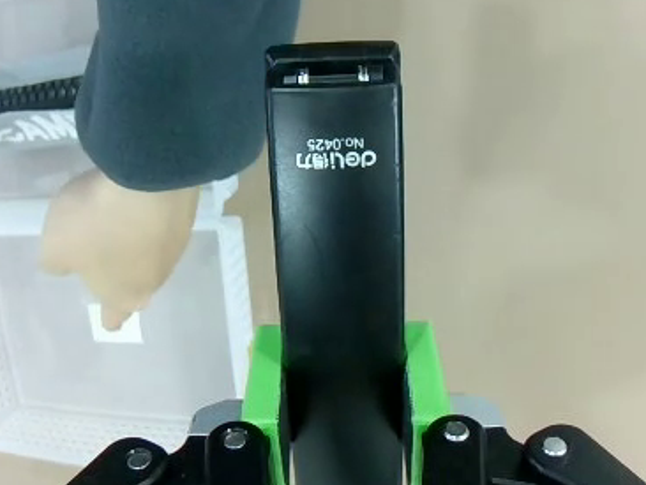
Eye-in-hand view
pixel (225, 9) depth estimate (m): 0.25
pixel (602, 309) camera distance (m): 0.48
d(the black stapler @ (334, 244), pixel (602, 309)) (m): 0.42
